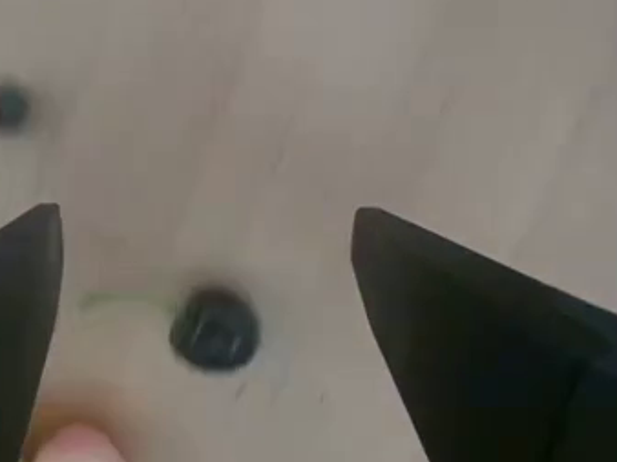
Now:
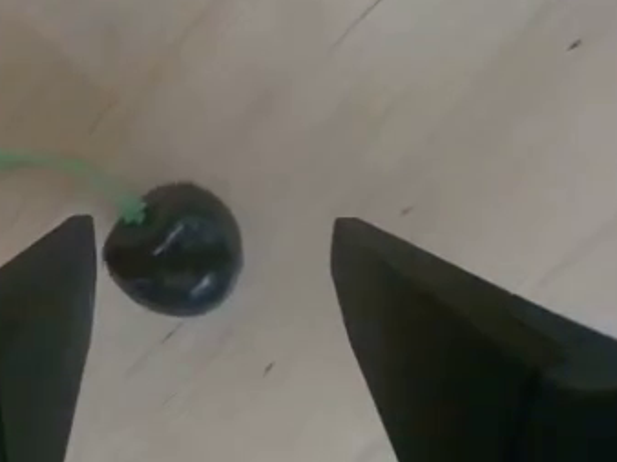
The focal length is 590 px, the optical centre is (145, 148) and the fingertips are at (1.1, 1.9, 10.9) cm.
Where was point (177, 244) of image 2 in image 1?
[208, 322]
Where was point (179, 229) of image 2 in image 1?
[207, 312]
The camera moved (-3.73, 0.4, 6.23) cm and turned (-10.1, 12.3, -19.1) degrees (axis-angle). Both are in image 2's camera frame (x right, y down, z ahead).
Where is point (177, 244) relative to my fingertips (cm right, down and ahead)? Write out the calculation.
In image 1: (208, 322)
Lens distortion: small
Corrected for the turn = (208, 322) rotated by (10.1, -12.3, 19.1) degrees = (41, 206)
Disparity in x = 41 − 177 = -136 px
Pixels from centre = 41 − 145 = -104 px
Depth = (focal length × move right − pixels from centre × move ahead) ÷ disparity = (590 × (-3.73) − (-104) × 6.23) ÷ (-136) = (-2200.7 − (-647.92)) ÷ (-136) = -1552.78 ÷ (-136) = 11.4 cm
Right of the camera = (x − centre x) × depth ÷ focal length = (177 − 145) × 11.4 ÷ 590 = 0.6 cm
Down from the camera = (y − centre y) × depth ÷ focal length = (244 − 148) × 11.4 ÷ 590 = 1.9 cm
Offset = (right, down, depth) − fingertips = (0.6, 1.9, 11.4) − (1.1, 1.9, 10.9) = (-0.5, 0.0, 0.5) cm
Between the fingers? yes
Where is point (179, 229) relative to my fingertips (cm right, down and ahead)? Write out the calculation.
In image 1: (207, 312)
Lens distortion: small
Corrected for the turn = (207, 312) rotated by (10.1, -12.3, 19.1) degrees = (43, 197)
Disparity in x = 43 − 179 = -136 px
Pixels from centre = 43 − 145 = -102 px
Depth = (focal length × move right − pixels from centre × move ahead) ÷ disparity = (590 × (-3.73) − (-102) × 6.23) ÷ (-136) = (-2200.7 − (-635.46)) ÷ (-136) = -1565.24 ÷ (-136) = 11.5 cm
Right of the camera = (x − centre x) × depth ÷ focal length = (179 − 145) × 11.5 ÷ 590 = 0.7 cm
Down from the camera = (y − centre y) × depth ÷ focal length = (229 − 148) × 11.5 ÷ 590 = 1.6 cm
Offset = (right, down, depth) − fingertips = (0.7, 1.6, 11.5) − (1.1, 1.9, 10.9) = (-0.4, -0.3, 0.6) cm
Between the fingers? maybe
